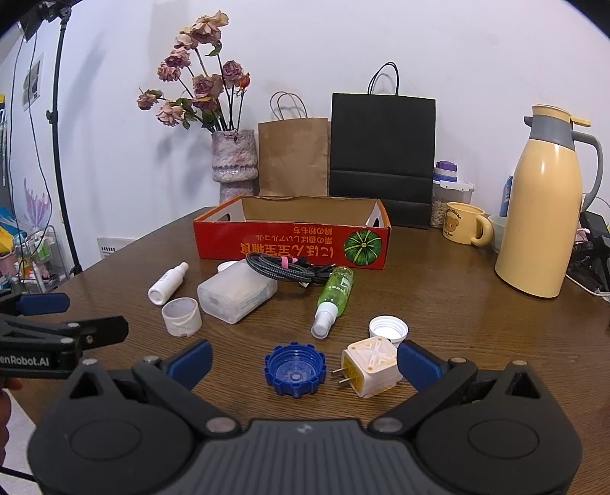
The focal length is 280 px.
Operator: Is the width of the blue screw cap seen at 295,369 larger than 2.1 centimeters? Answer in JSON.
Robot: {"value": true}
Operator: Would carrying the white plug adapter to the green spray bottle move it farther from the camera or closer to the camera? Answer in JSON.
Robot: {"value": "farther"}
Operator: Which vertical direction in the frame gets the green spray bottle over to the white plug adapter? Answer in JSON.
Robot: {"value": "down"}
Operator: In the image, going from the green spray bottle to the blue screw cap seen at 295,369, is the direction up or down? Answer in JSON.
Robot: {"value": "down"}
